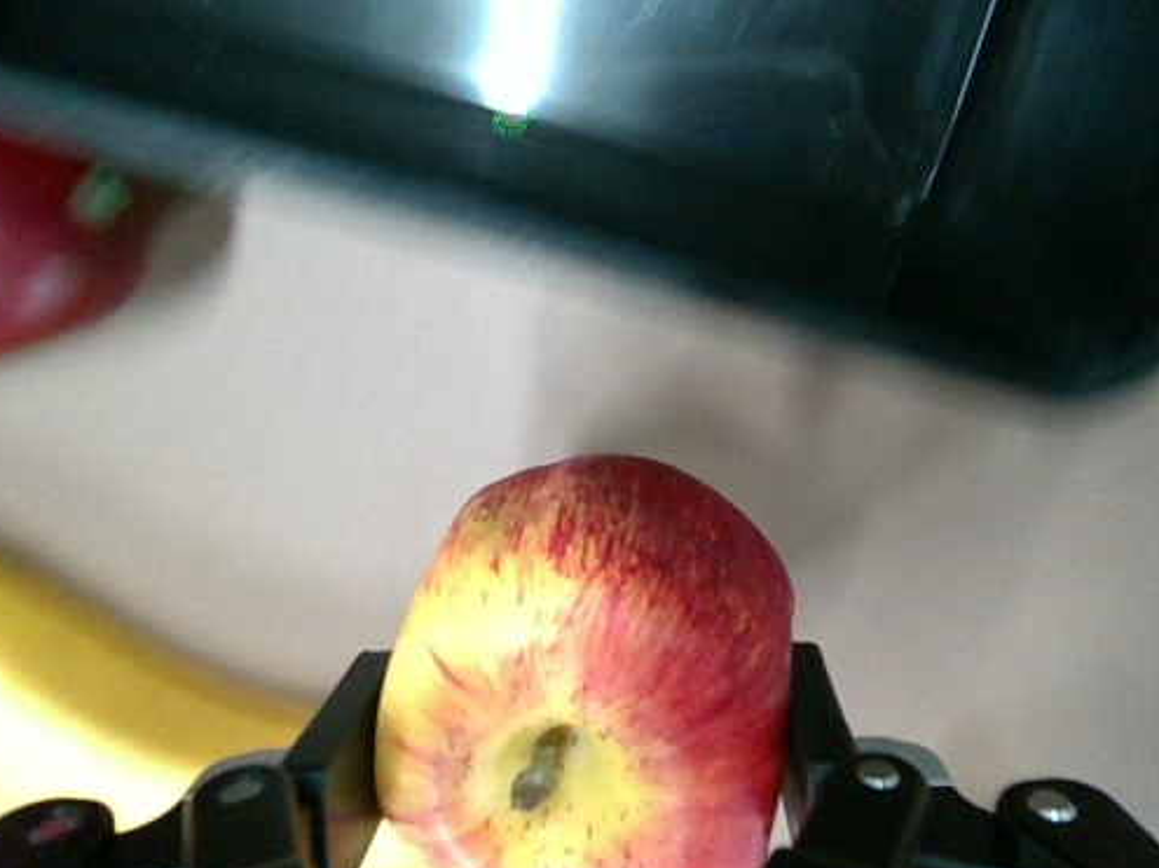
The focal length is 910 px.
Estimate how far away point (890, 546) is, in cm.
21.8
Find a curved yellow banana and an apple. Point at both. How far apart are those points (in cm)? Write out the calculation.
Curved yellow banana: at (26, 698), depth ≈ 21.6 cm
Apple: at (584, 703), depth ≈ 12.0 cm
Difference across the image ≈ 14.5 cm
Depth difference = 21.6 - 12.0 = 9.6 cm
Straight-line distance = √(difference across the image² + depth difference²) = √(14.5² + 9.6²) = 17.4 cm
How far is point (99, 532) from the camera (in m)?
0.237
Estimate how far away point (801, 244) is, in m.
0.157
